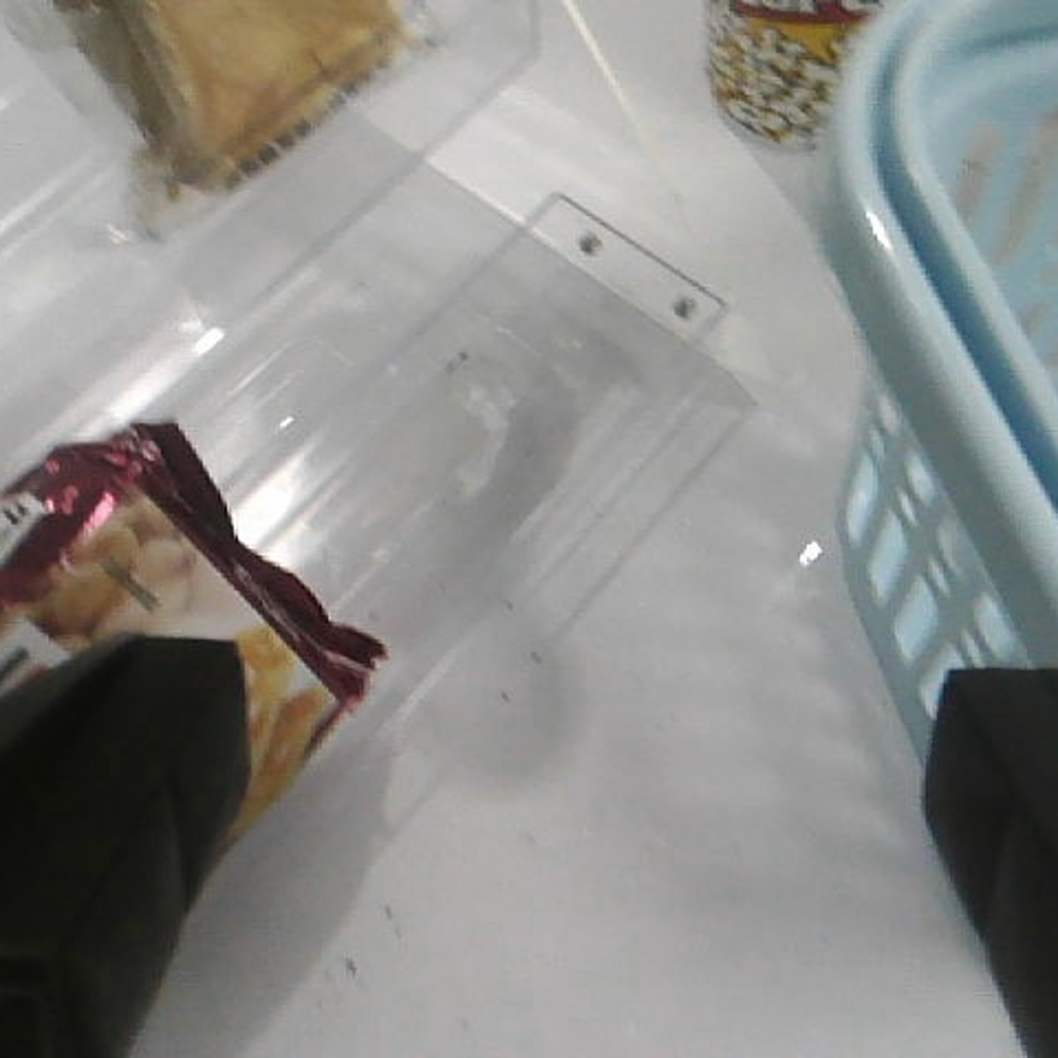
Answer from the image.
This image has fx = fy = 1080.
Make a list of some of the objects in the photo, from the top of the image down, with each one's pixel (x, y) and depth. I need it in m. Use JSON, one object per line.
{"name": "yellow patterned can", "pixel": [772, 62], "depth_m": 0.418}
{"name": "clear packaged brown food", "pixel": [217, 91], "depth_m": 0.275}

